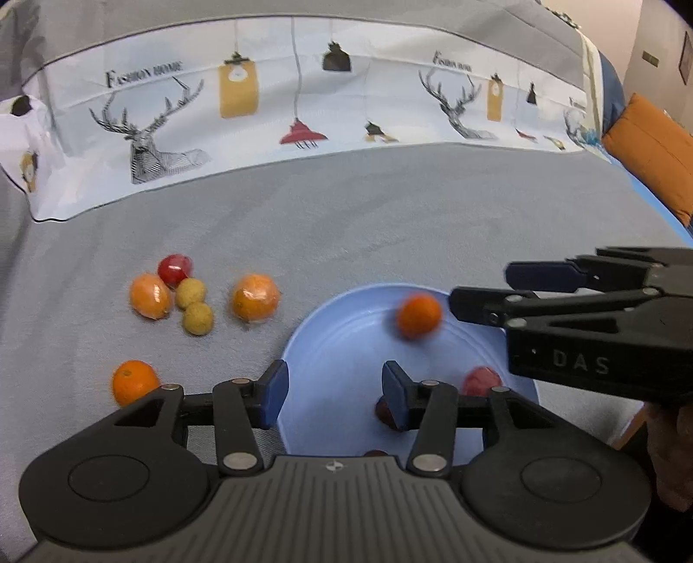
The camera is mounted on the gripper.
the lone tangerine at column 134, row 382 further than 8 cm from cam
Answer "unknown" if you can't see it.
yes
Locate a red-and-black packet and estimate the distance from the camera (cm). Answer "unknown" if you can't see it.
unknown
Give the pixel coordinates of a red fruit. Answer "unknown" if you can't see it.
column 174, row 269
